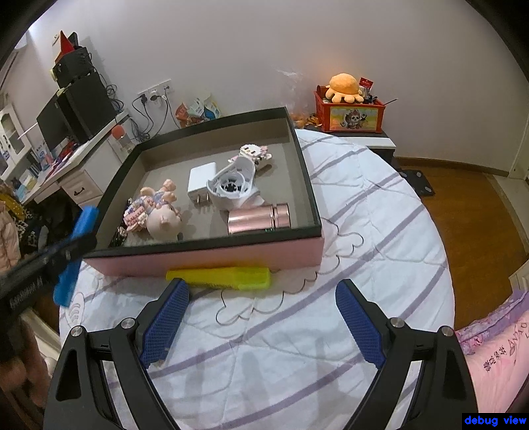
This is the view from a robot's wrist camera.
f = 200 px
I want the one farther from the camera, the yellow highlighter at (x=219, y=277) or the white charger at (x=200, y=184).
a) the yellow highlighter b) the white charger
b
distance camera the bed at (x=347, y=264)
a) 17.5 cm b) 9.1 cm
a
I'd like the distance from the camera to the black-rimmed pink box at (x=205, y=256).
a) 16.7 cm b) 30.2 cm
a
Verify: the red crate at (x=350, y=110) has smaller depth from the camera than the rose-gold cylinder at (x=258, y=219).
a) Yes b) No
b
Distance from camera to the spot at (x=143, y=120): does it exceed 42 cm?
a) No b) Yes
b
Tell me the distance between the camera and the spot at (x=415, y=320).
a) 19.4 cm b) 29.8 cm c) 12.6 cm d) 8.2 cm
c
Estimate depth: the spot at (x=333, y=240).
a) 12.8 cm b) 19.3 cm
b
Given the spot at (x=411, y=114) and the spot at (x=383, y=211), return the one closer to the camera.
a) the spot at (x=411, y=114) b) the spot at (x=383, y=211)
b
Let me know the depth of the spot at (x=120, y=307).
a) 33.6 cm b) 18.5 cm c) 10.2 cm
b
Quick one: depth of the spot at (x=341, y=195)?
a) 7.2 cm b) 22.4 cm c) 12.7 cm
b
